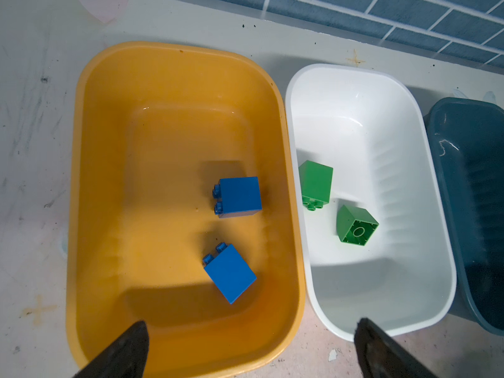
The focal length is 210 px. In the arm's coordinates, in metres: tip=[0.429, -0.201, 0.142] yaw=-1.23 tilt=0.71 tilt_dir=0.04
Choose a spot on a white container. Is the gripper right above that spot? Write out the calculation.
White container: at (356, 126)
Where the gripper would land: (220, 292)
Offset right in the image: about 0.178 m
Offset up in the image: about 0.185 m
Image right, in the arm's axes = (cos(yaw), sin(yaw)) = (cos(-1.23), sin(-1.23)) = (0.334, -0.942)
Image up, in the arm's axes = (-sin(yaw), cos(yaw)) = (0.942, 0.334)
Move = offset right * image right + offset up * image up = 0.178 * (0.334, -0.942) + 0.185 * (0.942, 0.334) = (0.234, -0.106) m
Goal = tip + move = (0.429, -0.201) + (0.234, -0.106) = (0.663, -0.307) m
Length of the move = sqrt(0.234^2 + (-0.106)^2) = 0.257 m
Lined up (within 0.02 m)? 0.257 >= 0.02, so no
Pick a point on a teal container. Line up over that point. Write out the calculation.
Teal container: at (495, 181)
Where the gripper would land: (220, 292)
Offset right in the image: about 0.357 m
Offset up in the image: about 0.118 m
Image right, in the arm's axes = (cos(yaw), sin(yaw)) = (cos(-1.23), sin(-1.23)) = (0.334, -0.942)
Image up, in the arm's axes = (-sin(yaw), cos(yaw)) = (0.942, 0.334)
Move = offset right * image right + offset up * image up = 0.357 * (0.334, -0.942) + 0.118 * (0.942, 0.334) = (0.230, -0.297) m
Goal = tip + move = (0.429, -0.201) + (0.230, -0.297) = (0.659, -0.498) m
Length of the move = sqrt(0.230^2 + (-0.297)^2) = 0.376 m
Lined up before moving (within 0.02 m)? 0.376 >= 0.02, so no
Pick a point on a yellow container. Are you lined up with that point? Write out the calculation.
Yellow container: at (180, 116)
Where the gripper would land: (220, 292)
Offset right in the image: about -0.046 m
Offset up in the image: about 0.169 m
Image right, in the arm's axes = (cos(yaw), sin(yaw)) = (cos(-1.23), sin(-1.23)) = (0.334, -0.942)
Image up, in the arm's axes = (-sin(yaw), cos(yaw)) = (0.942, 0.334)
Move = offset right * image right + offset up * image up = -0.046 * (0.334, -0.942) + 0.169 * (0.942, 0.334) = (0.144, 0.100) m
Goal = tip + move = (0.429, -0.201) + (0.144, 0.100) = (0.573, -0.101) m
Length of the move = sqrt(0.144^2 + 0.100^2) = 0.175 m
Lined up (within 0.02 m)? 0.175 >= 0.02, so no
